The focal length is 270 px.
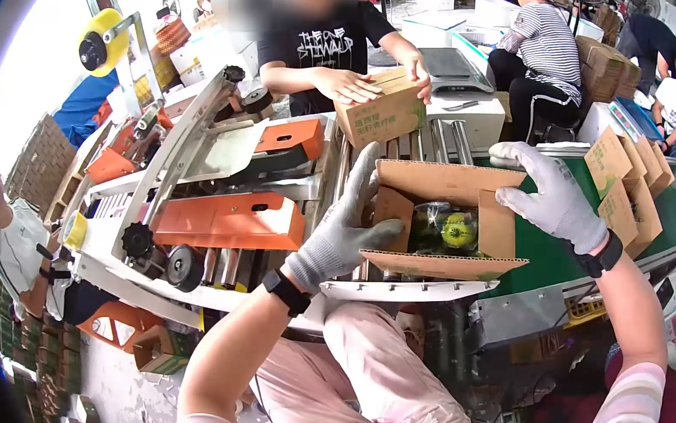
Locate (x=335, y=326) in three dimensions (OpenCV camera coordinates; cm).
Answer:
(-1.0, 22.0, 47.8)

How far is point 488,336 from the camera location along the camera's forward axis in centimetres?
42.9

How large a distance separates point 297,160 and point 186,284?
366mm

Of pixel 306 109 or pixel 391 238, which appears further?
pixel 306 109

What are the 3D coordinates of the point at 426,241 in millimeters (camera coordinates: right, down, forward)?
(118, 40, 340)

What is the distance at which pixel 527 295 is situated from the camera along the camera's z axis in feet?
1.475

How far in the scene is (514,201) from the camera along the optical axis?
0.837 feet

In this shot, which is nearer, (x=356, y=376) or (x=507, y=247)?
(x=507, y=247)

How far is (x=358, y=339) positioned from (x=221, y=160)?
420mm

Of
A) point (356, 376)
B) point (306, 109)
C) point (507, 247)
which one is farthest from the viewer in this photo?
point (306, 109)

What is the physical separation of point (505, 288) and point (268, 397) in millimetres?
581

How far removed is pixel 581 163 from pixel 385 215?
2.655 ft

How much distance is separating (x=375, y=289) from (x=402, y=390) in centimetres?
20.3

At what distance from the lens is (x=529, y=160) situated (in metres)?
0.236

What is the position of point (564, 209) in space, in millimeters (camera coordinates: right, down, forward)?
(234, -4, 202)

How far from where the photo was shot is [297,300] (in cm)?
29.4

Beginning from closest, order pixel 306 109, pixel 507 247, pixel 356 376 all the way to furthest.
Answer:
1. pixel 507 247
2. pixel 356 376
3. pixel 306 109

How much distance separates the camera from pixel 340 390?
554 mm

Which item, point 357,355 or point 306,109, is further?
point 306,109

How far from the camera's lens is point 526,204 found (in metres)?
0.240

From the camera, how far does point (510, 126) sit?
101.0 centimetres

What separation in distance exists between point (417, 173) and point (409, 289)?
203mm

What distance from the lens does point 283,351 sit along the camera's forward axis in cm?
55.8
